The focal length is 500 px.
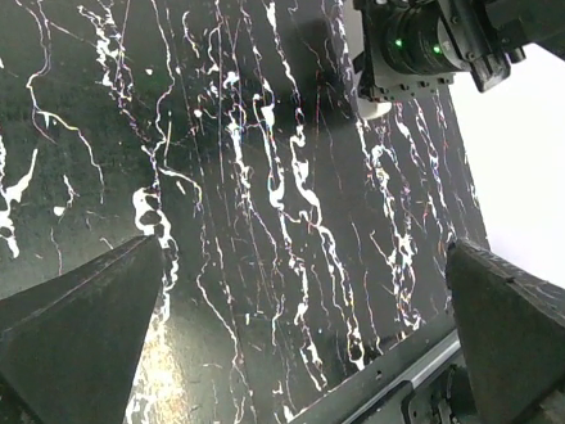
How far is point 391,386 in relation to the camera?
0.53 metres

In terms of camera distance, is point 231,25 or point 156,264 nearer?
point 156,264

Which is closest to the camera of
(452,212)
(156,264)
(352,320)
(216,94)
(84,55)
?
(156,264)

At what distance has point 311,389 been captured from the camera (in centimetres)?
43.5

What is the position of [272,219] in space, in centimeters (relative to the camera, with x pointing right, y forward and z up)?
(-0.8, 43.7, -0.6)

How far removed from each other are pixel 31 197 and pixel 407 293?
41.1 cm

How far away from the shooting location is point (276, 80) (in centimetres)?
47.3

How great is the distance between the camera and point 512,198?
0.80 meters

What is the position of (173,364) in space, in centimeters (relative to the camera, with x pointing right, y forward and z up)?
(-7.3, 34.6, -10.2)

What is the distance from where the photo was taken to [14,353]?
0.08 metres

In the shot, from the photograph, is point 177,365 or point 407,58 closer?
point 177,365

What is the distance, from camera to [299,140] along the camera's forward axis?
0.48 metres

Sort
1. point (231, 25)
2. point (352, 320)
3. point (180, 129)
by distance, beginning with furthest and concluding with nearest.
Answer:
point (352, 320) > point (231, 25) > point (180, 129)

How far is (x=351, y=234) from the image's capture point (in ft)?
1.69

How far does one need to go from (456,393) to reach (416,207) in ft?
0.72

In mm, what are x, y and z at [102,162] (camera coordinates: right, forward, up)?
(-118, 333, 33)

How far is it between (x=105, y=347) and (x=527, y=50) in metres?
0.80

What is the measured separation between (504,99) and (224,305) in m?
0.61

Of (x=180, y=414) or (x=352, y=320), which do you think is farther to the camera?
(x=352, y=320)

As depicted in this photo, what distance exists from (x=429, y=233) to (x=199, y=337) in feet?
1.21

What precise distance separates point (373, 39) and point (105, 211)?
0.26 m

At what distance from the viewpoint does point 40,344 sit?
8.7 cm

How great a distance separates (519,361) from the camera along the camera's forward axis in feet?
0.32
